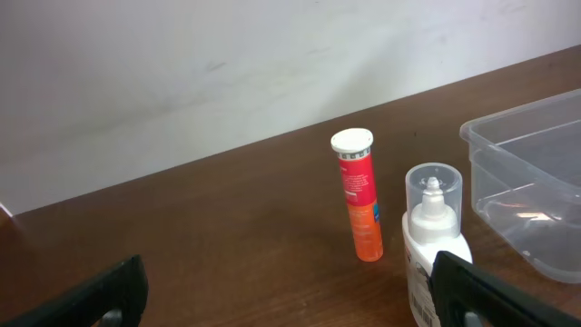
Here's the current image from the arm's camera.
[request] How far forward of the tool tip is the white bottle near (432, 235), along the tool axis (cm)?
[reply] 7.2 centimeters
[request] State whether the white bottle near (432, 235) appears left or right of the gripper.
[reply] Right
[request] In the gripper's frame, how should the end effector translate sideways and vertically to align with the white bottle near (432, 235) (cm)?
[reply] 8.7 centimeters right, then 4.7 centimeters down
